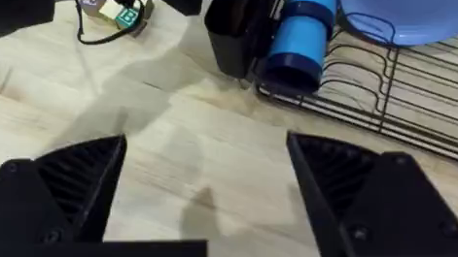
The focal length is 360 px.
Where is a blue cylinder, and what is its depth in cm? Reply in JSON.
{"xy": [296, 65], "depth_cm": 42.7}
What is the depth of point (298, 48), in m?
0.435
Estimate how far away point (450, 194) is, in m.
0.465
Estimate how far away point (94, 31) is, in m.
0.561
